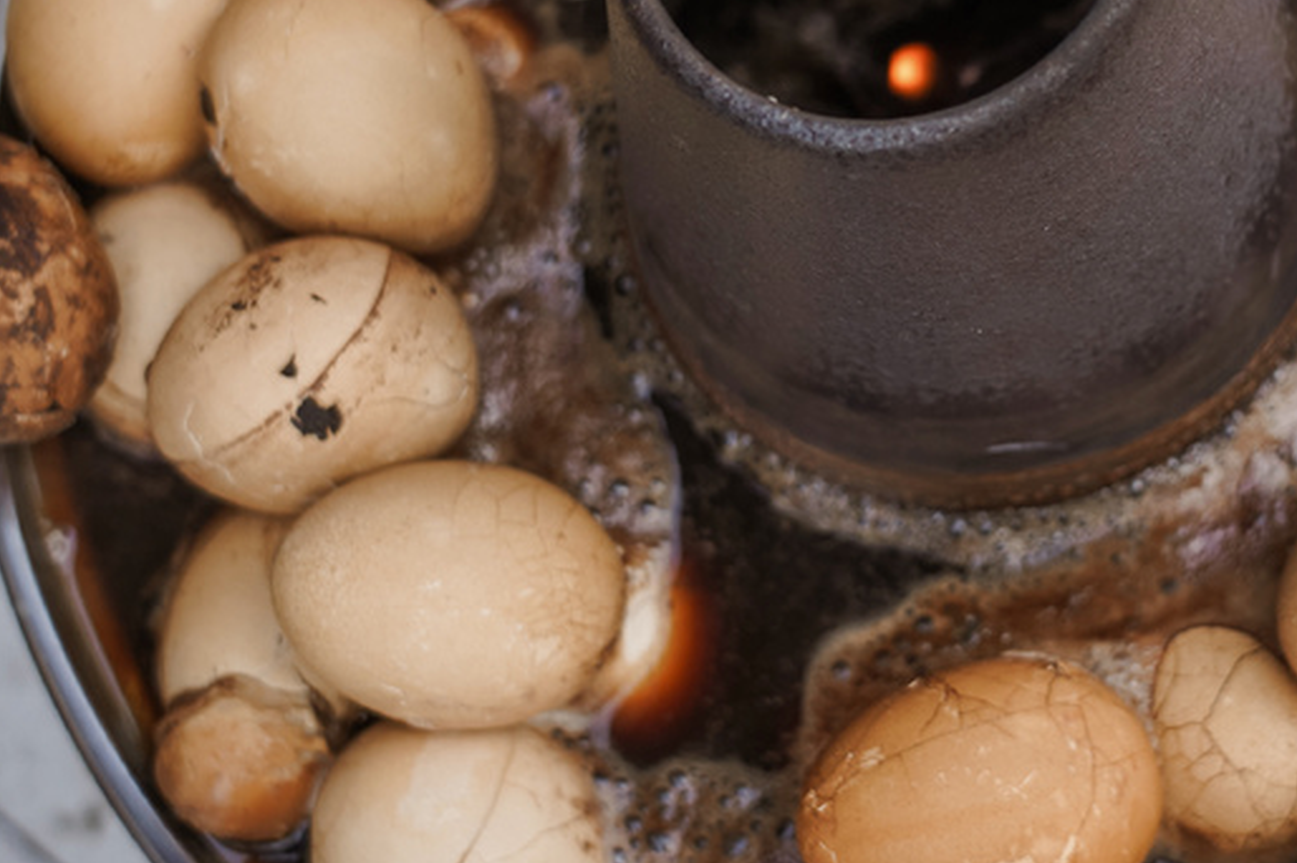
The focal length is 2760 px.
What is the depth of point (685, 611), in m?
0.46
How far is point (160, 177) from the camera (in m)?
0.47
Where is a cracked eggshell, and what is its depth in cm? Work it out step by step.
Location: (985, 803)
Opposite edges: (798, 846), (1154, 763)
Span in pixels = √((1154 − 798)² + (846 − 763)²) = 366 px
Actual span ≈ 5.5 cm
Distance = focal length × actual span ÷ span in pixels = 2760 × 5.5 ÷ 366 = 41.5 cm
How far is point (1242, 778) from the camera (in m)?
0.43
